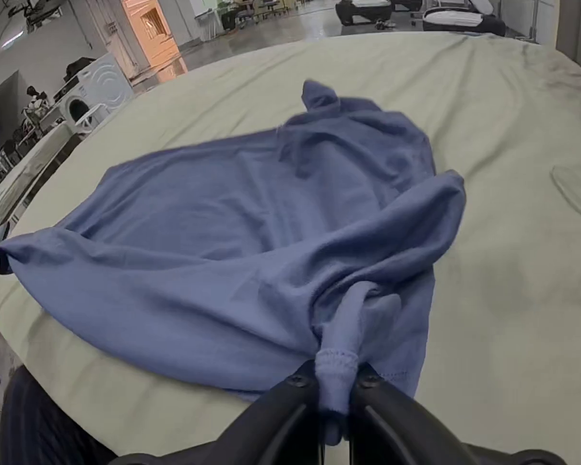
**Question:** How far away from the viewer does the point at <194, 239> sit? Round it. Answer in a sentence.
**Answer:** Its depth is about 29 centimetres.

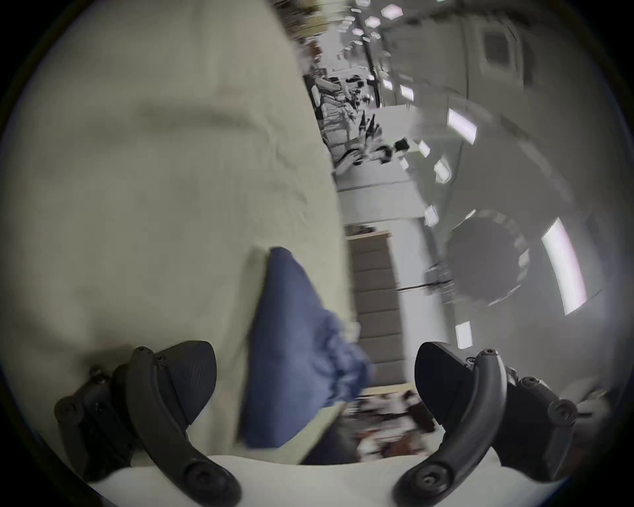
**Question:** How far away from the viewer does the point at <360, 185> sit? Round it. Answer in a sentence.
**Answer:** Its depth is about 365 centimetres.

